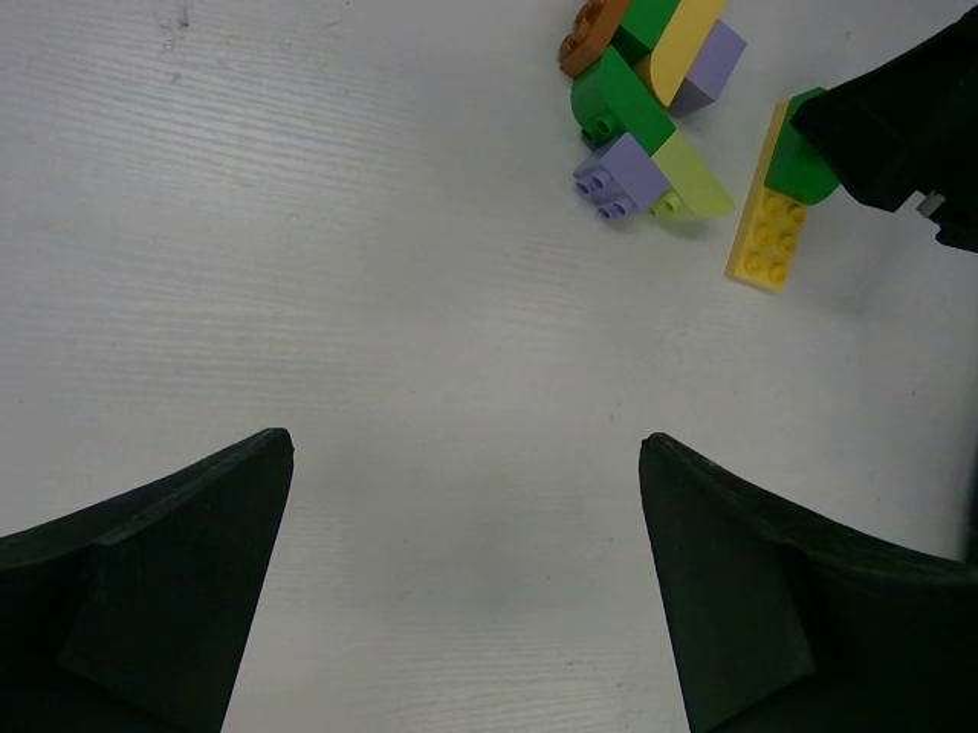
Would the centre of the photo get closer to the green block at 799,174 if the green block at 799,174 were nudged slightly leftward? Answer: yes
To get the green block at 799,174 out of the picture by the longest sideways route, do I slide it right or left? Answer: left
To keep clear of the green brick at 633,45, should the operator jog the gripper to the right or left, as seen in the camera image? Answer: left
